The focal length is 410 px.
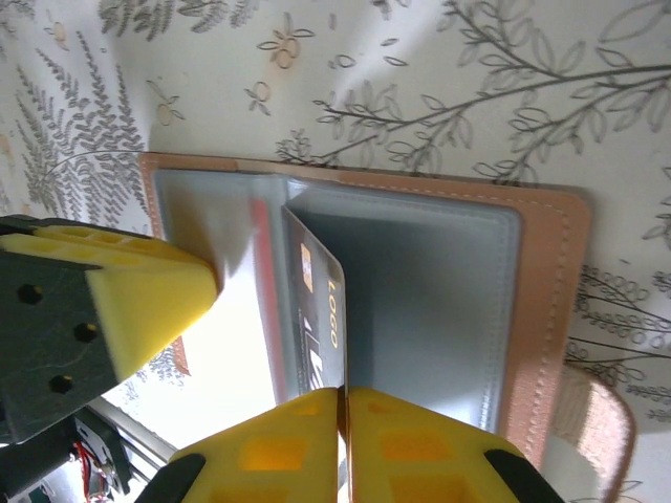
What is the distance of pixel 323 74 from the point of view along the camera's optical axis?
0.107 metres

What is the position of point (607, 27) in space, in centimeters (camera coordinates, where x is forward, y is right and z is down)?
(7.1, 4.7, -3.9)

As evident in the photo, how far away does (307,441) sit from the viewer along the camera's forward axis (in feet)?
0.224

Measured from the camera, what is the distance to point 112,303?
119mm

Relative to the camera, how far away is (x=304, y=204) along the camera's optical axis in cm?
12.3

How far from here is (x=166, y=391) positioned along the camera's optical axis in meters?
0.241

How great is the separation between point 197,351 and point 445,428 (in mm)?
155

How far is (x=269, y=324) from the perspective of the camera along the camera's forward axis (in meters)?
0.154

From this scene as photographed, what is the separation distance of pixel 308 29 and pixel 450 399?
10.7 cm

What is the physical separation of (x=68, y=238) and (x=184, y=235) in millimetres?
39

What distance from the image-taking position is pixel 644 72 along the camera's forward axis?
0.230ft

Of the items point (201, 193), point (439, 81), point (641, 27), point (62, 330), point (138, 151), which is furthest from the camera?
point (138, 151)

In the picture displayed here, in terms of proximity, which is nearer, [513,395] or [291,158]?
[513,395]

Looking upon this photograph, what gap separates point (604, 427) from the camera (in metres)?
0.095

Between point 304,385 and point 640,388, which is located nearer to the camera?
point 640,388

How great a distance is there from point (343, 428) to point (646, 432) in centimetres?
6.8

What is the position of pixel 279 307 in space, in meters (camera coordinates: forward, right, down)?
(0.147, -0.021, 0.020)

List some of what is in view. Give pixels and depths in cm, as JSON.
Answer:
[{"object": "black credit card", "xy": [318, 314], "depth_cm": 12.3}]
